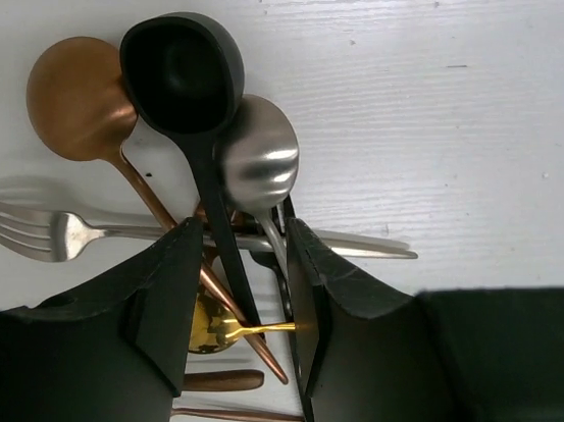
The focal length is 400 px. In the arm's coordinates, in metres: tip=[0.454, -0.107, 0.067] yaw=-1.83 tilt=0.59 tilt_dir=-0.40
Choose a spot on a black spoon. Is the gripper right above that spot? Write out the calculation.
Black spoon: at (180, 59)
Going straight down, the gripper lands at: (238, 207)
Offset right in the picture ≈ -0.022 m
Offset up in the picture ≈ 0.060 m
Picture right, in the arm's axes = (cos(yaw), sin(yaw)) = (cos(-1.83), sin(-1.83)) = (-0.256, -0.967)
Picture up, in the arm's axes = (-sin(yaw), cos(yaw)) = (0.967, -0.256)
Move = offset right · picture right + offset up · picture up = -0.022 · (-0.256, -0.967) + 0.060 · (0.967, -0.256) = (0.064, 0.006) m
New position = tip + move = (0.454, -0.107) + (0.064, 0.006) = (0.518, -0.101) m
Length of the move = √(0.064² + 0.006²) = 0.064 m
Lined up (within 0.02 m)? 0.064 ≥ 0.02, so no
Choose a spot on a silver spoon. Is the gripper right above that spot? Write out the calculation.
Silver spoon: at (257, 151)
Going straight down, the gripper lands at: (238, 207)
Offset right in the picture ≈ 0.007 m
Offset up in the picture ≈ 0.025 m
Picture right, in the arm's axes = (cos(yaw), sin(yaw)) = (cos(-1.83), sin(-1.83)) = (-0.256, -0.967)
Picture up, in the arm's axes = (-sin(yaw), cos(yaw)) = (0.967, -0.256)
Move = offset right · picture right + offset up · picture up = 0.007 · (-0.256, -0.967) + 0.025 · (0.967, -0.256) = (0.022, -0.013) m
New position = tip + move = (0.454, -0.107) + (0.022, -0.013) = (0.476, -0.120) m
Length of the move = √(0.022² + (-0.013)²) = 0.026 m
Lined up (within 0.02 m)? 0.026 ≥ 0.02, so no
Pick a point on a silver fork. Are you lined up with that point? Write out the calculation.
Silver fork: at (44, 235)
Going straight down, the gripper lands at: (238, 207)
Offset right in the picture ≈ -0.095 m
Offset up in the picture ≈ -0.022 m
Picture right, in the arm's axes = (cos(yaw), sin(yaw)) = (cos(-1.83), sin(-1.83)) = (-0.256, -0.967)
Picture up, in the arm's axes = (-sin(yaw), cos(yaw)) = (0.967, -0.256)
Move = offset right · picture right + offset up · picture up = -0.095 · (-0.256, -0.967) + (-0.022) · (0.967, -0.256) = (0.003, 0.097) m
New position = tip + move = (0.454, -0.107) + (0.003, 0.097) = (0.457, -0.010) m
Length of the move = √(0.003² + 0.097²) = 0.097 m
Lined up (within 0.02 m)? 0.097 ≥ 0.02, so no
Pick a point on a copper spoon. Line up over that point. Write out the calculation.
Copper spoon: at (83, 115)
Going straight down, the gripper lands at: (238, 207)
Offset right in the picture ≈ -0.062 m
Offset up in the picture ≈ 0.038 m
Picture right, in the arm's axes = (cos(yaw), sin(yaw)) = (cos(-1.83), sin(-1.83)) = (-0.256, -0.967)
Picture up, in the arm's axes = (-sin(yaw), cos(yaw)) = (0.967, -0.256)
Move = offset right · picture right + offset up · picture up = -0.062 · (-0.256, -0.967) + 0.038 · (0.967, -0.256) = (0.053, 0.050) m
New position = tip + move = (0.454, -0.107) + (0.053, 0.050) = (0.507, -0.057) m
Length of the move = √(0.053² + 0.050²) = 0.073 m
Already lined up (within 0.02 m)? 0.073 ≥ 0.02, so no
